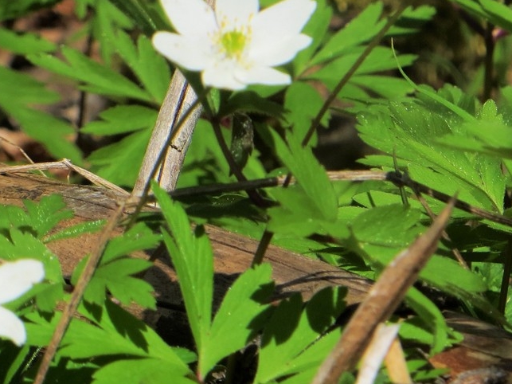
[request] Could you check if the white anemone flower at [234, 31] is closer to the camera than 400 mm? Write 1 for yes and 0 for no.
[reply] 1
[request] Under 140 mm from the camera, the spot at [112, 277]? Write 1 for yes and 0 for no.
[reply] 0
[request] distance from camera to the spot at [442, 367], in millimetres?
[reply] 310 mm
